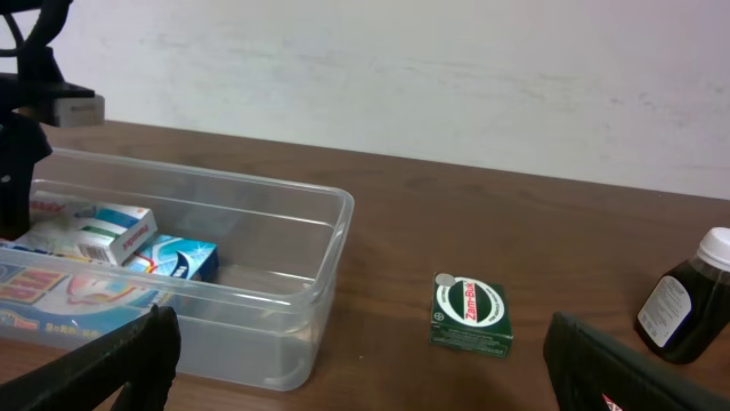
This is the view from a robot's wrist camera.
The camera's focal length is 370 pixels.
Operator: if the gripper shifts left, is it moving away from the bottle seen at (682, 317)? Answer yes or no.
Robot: Yes
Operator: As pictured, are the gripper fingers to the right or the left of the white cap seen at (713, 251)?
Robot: Left
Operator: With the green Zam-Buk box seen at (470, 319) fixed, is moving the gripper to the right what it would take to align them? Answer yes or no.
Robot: Yes
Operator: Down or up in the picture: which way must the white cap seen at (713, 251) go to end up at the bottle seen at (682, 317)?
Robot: Down
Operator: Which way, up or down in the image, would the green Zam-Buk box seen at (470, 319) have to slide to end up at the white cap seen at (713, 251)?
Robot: Up
